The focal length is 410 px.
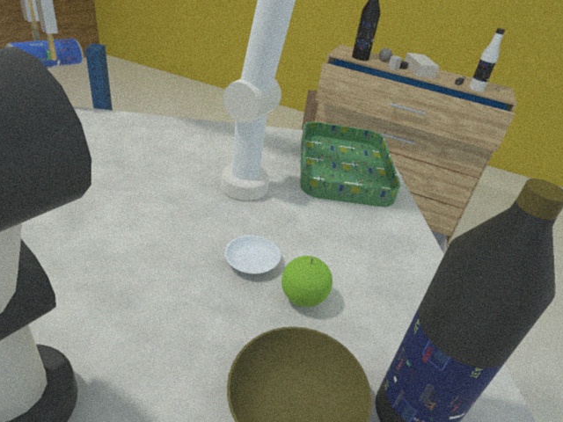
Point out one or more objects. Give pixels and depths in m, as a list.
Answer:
- bottle (475, 310): 0.318 m
- bowl (252, 254): 0.647 m
- tray (347, 165): 0.921 m

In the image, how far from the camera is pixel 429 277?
0.662 meters

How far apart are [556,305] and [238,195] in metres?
1.865

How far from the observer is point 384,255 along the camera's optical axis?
692mm

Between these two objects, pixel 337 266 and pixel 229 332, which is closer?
pixel 229 332

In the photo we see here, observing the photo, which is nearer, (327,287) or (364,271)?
(327,287)

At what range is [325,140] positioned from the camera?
1.010 meters

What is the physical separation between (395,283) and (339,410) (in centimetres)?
24.4

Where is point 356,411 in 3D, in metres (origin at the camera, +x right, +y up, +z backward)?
(0.080, -0.214, -0.438)

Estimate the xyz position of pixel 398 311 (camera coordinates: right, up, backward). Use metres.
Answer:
(0.171, -0.147, -0.594)

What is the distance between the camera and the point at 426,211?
1.925 meters

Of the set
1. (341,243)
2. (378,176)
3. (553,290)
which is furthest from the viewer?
(378,176)

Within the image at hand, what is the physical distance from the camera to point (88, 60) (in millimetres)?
1950

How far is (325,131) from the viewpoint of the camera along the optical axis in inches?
39.91

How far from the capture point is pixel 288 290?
0.553 metres

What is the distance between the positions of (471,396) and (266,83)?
0.505 meters

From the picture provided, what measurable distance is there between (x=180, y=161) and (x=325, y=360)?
521mm

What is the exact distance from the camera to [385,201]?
80.4cm
